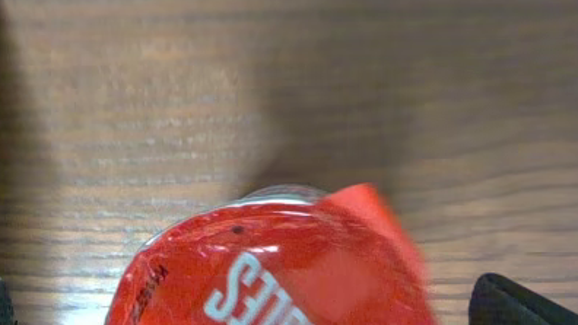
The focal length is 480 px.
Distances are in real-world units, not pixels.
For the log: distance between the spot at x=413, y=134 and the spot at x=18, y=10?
7.0in

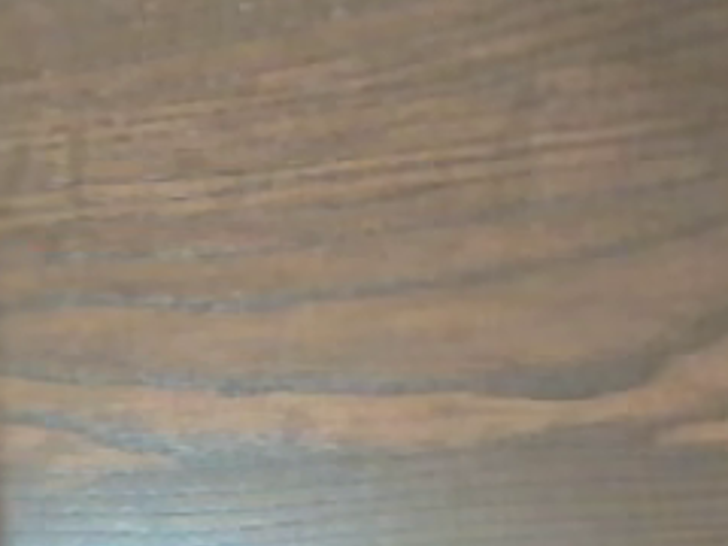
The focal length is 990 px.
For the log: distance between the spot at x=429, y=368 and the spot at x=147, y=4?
5.7in

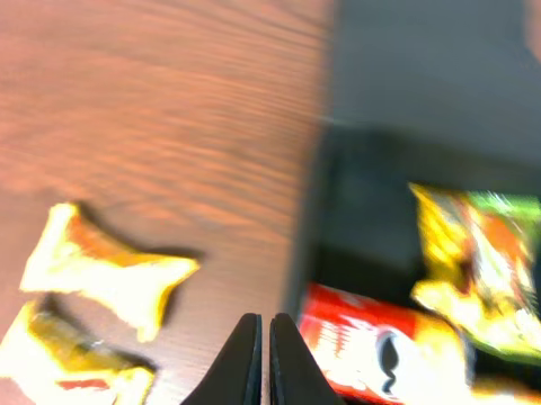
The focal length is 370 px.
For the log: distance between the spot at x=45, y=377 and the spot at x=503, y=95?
17.1in

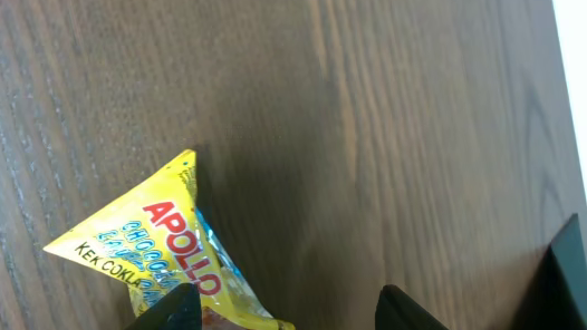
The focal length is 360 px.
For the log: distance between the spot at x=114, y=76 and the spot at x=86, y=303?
3.4in

